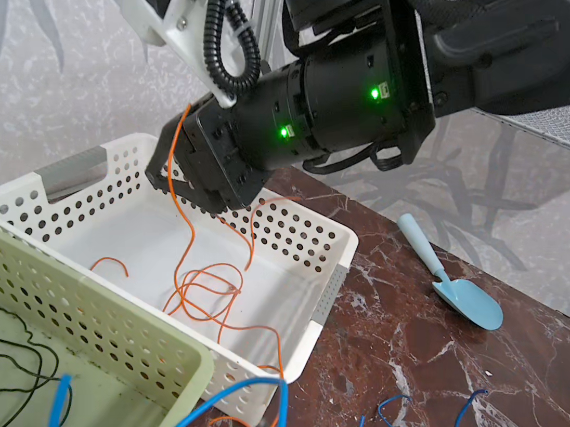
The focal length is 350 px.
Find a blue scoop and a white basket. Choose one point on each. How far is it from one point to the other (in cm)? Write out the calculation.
Blue scoop: pixel (468, 299), depth ≈ 46.6 cm
White basket: pixel (117, 218), depth ≈ 42.7 cm
Gap in the image plane ≈ 46.0 cm
Depth gap = 46.6 − 42.7 = 3.9 cm
Total distance = √(gap in the image plane² + depth gap²) = √(46.0² + 3.9²) = 46.2 cm
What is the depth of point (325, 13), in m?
0.170
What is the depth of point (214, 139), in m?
0.221
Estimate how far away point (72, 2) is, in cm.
39.6
